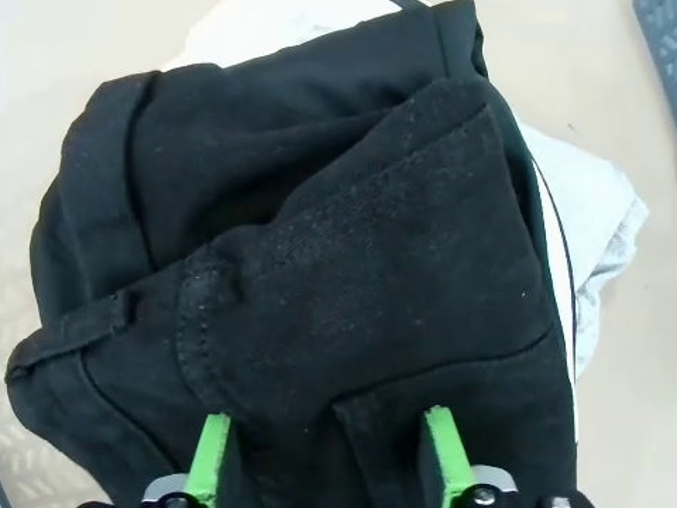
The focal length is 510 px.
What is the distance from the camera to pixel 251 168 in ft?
0.463

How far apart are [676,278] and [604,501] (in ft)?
0.454

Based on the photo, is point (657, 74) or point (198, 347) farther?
point (657, 74)

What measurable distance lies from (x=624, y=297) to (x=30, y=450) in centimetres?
34.4

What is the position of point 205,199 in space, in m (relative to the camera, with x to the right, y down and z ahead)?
(-0.038, -0.016, 0.144)

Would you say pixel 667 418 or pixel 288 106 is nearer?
pixel 288 106

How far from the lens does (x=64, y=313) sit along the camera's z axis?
169mm

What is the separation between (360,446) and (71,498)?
20.7 centimetres

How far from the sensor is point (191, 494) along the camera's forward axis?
97 mm

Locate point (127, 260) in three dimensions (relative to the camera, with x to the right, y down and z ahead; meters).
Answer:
(-0.065, 0.002, 0.148)

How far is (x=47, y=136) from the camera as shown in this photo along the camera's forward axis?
235 millimetres

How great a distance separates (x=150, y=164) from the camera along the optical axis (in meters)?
0.143

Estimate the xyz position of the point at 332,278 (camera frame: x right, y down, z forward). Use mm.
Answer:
(-2, 6, 123)

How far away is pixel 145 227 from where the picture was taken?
147 mm

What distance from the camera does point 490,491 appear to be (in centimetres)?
9.9

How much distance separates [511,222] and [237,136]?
0.080 m

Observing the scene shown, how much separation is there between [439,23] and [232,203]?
8.5 centimetres

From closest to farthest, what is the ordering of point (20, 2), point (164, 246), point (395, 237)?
point (395, 237) → point (164, 246) → point (20, 2)

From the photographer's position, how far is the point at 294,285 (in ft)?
0.405

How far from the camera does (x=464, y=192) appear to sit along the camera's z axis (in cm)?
11.9

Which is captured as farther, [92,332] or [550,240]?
[550,240]

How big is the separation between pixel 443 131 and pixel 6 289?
240 mm

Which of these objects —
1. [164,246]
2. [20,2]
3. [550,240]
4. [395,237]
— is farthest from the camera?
[20,2]
